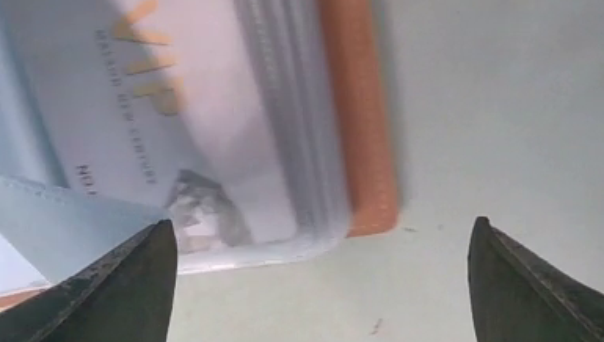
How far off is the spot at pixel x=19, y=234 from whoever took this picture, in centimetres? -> That's 17.2 centimetres.
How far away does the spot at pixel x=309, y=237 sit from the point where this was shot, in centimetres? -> 18.6 centimetres from the camera.
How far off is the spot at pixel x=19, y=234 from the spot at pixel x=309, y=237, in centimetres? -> I get 7.4 centimetres.
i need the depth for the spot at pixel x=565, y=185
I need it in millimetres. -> I'd say 191 millimetres.
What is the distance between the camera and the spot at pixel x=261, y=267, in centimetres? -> About 19.7 centimetres from the camera.
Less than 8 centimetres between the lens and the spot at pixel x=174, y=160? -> No.
